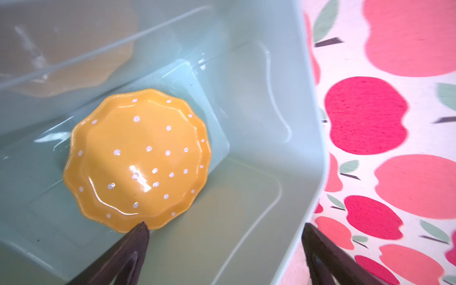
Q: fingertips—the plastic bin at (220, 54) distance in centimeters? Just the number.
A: 20.7
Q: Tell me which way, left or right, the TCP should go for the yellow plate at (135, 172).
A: left
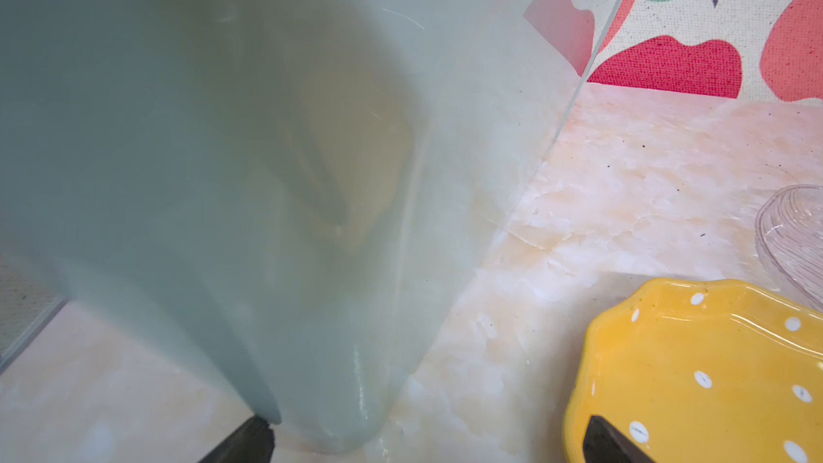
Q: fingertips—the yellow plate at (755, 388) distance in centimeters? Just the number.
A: 17.5
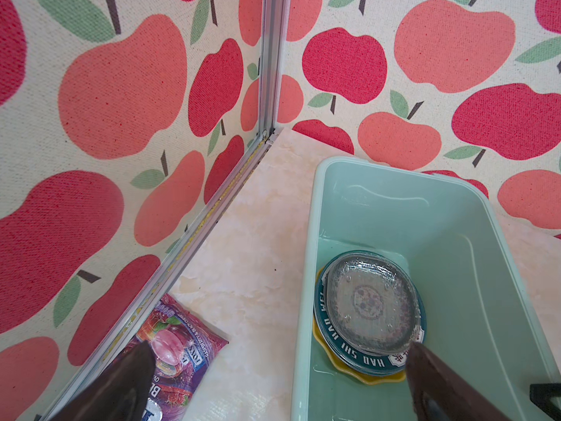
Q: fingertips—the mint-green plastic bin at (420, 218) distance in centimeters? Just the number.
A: 43.1
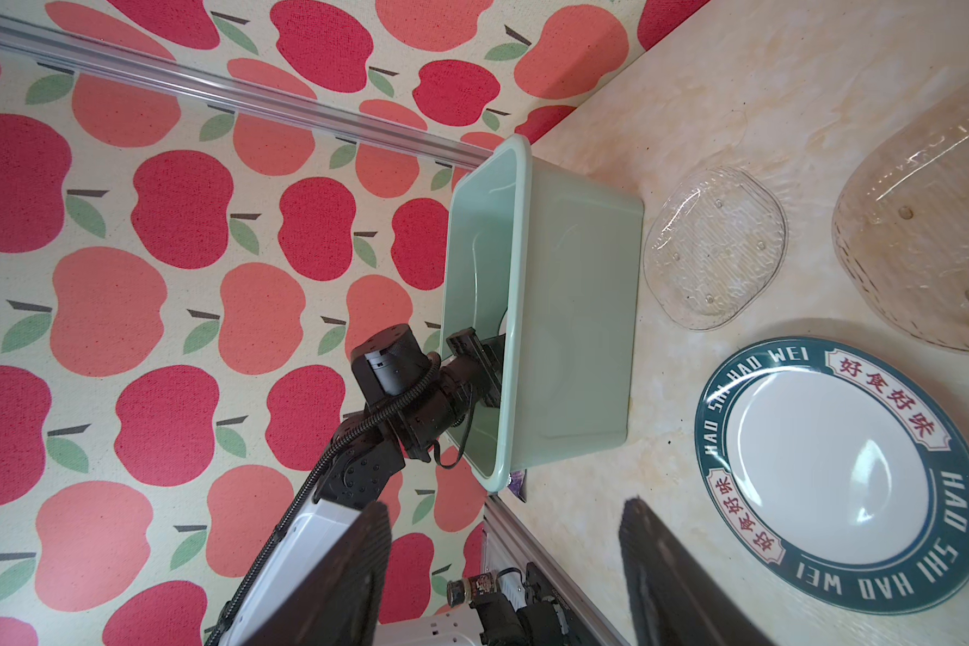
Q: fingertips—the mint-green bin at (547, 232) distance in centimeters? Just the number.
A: 32.2
